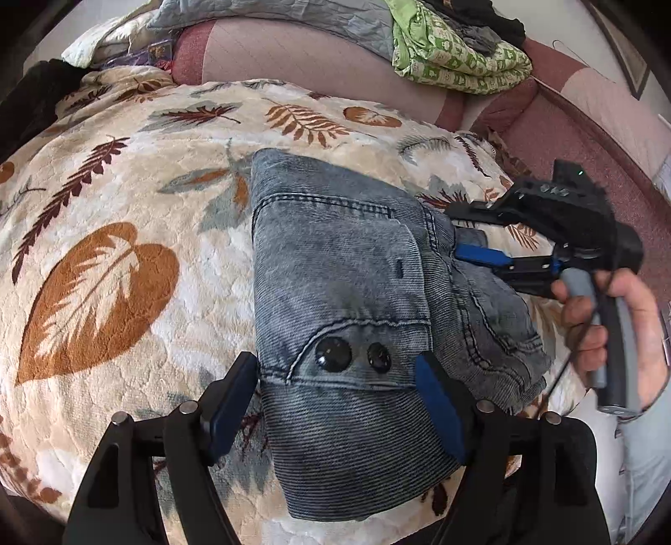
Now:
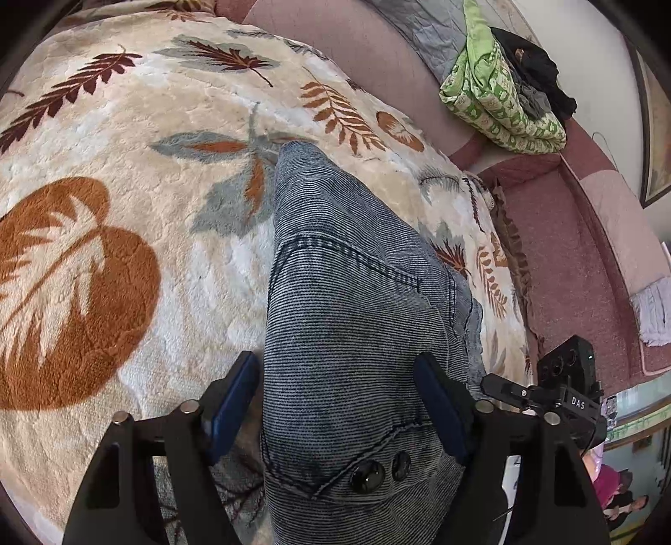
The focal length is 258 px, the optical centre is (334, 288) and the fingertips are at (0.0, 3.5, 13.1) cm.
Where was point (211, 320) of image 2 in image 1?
[218, 282]
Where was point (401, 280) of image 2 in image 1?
[368, 209]
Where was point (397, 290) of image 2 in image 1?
[363, 216]
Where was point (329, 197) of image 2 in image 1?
[285, 173]
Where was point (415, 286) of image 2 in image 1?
[385, 213]
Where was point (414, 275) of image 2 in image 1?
[383, 205]
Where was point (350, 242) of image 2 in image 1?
[306, 192]
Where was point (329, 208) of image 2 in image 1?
[283, 179]
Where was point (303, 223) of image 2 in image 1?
[265, 192]
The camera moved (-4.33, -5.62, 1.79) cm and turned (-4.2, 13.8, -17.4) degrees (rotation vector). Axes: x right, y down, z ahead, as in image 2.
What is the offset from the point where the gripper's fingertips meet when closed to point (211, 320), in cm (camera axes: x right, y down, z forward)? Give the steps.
Match in image 1: (218, 282)
Lens distortion: small
Without the rotation = (218, 282) rotated by (4.2, -13.8, 17.4) degrees = (144, 210)
Shift in y = 210 - 320 = -110 px
Pixels from centre = 210 - 288 = -78 px
Depth = (focal length · move down - pixels from centre · move ahead) / shift = (258 · (-5.62) - (-78) · 1.79) / (-110) = (-1449.96 - (-139.62)) / (-110) = -1310.34 / (-110) = 11.9 cm
Right of the camera ≈ -6.2 cm
Down from the camera ≈ 1.6 cm
From the fingertips = (right, down, depth) - fingertips = (-6.2, 1.6, 11.9) - (0.0, 3.5, 13.1) = (-6.2, -1.9, -1.2) cm
Between the fingers? no
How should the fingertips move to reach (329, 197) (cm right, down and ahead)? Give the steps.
Match in image 1: (285, 173)
Lens distortion: too large to triangulate
Depth by eye ≈ 12.2 cm
Right of the camera ≈ -0.2 cm
Down from the camera ≈ -4.5 cm
From the fingertips = (right, down, depth) - fingertips = (-0.2, -4.5, 12.2) - (0.0, 3.5, 13.1) = (-0.2, -8.0, -0.9) cm
Between the fingers? no
